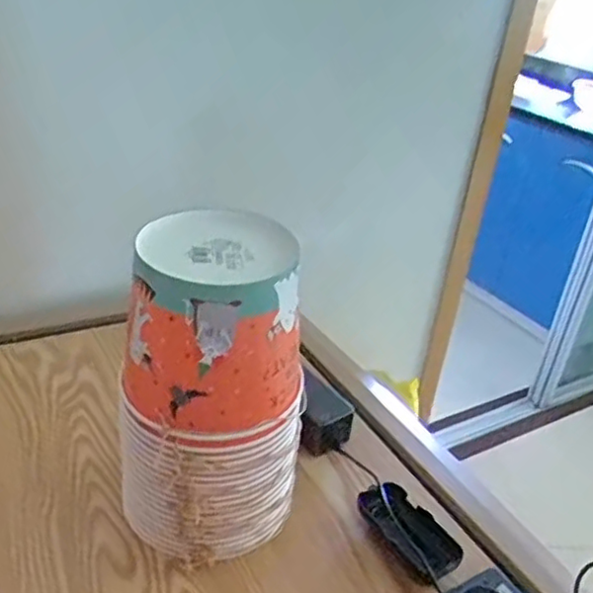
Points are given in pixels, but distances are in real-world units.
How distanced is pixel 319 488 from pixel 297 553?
0.08 metres

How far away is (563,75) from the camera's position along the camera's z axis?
227.7 centimetres

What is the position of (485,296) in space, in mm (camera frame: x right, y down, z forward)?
(707, -1, 2492)

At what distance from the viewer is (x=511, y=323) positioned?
2508 millimetres

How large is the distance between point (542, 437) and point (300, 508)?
63.80 inches

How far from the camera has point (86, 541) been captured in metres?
0.60

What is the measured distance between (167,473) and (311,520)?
7.04 inches

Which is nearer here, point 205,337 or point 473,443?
point 205,337

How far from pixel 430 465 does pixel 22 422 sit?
0.46m

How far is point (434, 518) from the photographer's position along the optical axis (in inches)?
25.28

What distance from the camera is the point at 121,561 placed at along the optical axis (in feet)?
1.92

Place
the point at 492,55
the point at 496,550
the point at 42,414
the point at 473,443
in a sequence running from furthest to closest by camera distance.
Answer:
the point at 473,443
the point at 492,55
the point at 42,414
the point at 496,550

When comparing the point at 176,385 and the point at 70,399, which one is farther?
the point at 70,399

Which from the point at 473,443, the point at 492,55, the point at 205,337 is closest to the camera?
the point at 205,337

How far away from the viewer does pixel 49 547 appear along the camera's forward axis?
59.4 cm

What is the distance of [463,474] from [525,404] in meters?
1.32

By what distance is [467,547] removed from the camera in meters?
0.63

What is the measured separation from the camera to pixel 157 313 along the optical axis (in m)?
0.49

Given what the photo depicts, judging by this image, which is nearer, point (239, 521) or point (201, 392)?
point (201, 392)

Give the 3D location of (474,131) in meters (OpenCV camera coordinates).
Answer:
(0.370, -0.341, 1.389)

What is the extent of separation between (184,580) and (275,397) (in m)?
0.19

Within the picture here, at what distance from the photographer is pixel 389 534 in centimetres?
62.3

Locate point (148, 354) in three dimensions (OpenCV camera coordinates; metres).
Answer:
(-0.114, 0.045, 0.511)
